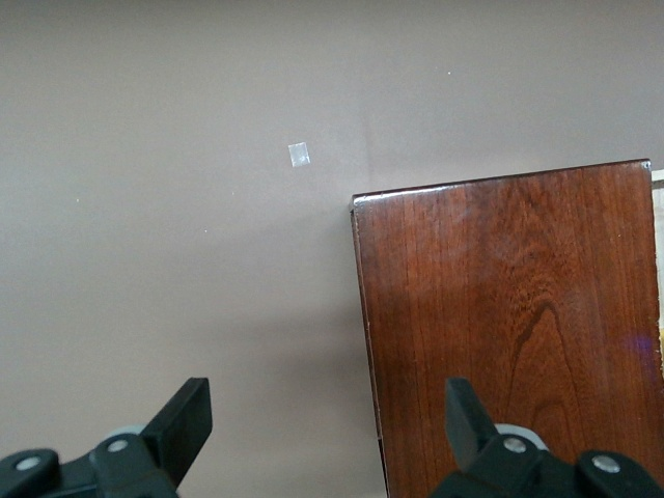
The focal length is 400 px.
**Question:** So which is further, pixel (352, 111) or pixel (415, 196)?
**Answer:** Pixel (352, 111)

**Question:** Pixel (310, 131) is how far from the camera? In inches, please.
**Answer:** 21 inches

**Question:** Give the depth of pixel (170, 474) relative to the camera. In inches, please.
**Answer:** 5 inches

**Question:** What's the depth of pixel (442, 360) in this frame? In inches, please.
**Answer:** 14 inches

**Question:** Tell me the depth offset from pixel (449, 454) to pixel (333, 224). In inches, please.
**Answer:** 8 inches

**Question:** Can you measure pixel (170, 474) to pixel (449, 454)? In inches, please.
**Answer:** 12 inches

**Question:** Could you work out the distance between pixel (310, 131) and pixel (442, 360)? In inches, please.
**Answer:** 14 inches

